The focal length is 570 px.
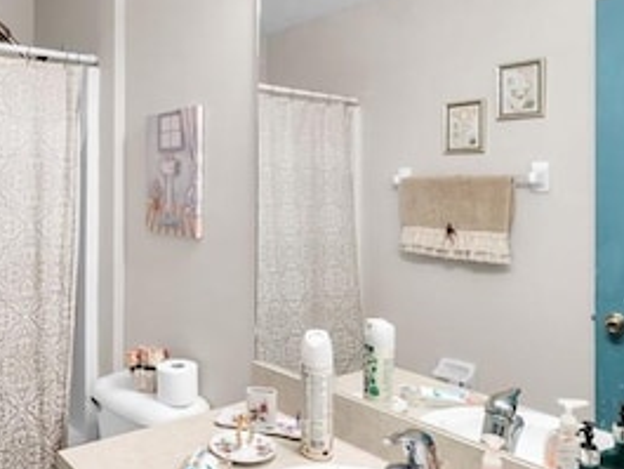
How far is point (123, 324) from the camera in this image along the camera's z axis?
201cm

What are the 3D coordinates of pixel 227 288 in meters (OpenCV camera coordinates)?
(-0.26, 0.15, 1.59)

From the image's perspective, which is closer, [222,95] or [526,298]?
[526,298]

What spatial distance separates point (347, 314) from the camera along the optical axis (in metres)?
1.29

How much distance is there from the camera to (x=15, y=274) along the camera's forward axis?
179 centimetres

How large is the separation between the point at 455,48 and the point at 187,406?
3.78 feet

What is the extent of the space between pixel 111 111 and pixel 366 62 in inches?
44.6

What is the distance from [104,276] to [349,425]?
1182 mm

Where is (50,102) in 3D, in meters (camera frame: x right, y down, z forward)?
(-0.94, -0.47, 1.84)

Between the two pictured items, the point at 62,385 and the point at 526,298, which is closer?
the point at 526,298

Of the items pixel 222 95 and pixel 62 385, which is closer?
pixel 222 95

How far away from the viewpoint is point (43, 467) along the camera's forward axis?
191 cm

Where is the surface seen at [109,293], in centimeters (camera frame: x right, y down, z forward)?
(-78, 22, 204)

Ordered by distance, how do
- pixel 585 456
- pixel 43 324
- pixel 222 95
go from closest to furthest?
1. pixel 585 456
2. pixel 222 95
3. pixel 43 324

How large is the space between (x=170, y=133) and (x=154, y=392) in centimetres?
81

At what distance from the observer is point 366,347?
4.00 ft

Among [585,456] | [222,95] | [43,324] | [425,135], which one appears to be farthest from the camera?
[43,324]

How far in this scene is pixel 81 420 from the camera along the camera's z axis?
2.07 meters

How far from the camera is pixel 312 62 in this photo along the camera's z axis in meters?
1.30

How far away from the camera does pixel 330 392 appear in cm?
121

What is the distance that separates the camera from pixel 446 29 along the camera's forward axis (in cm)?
110

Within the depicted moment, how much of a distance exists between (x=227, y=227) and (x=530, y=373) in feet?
2.70

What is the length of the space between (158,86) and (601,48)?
4.06 feet
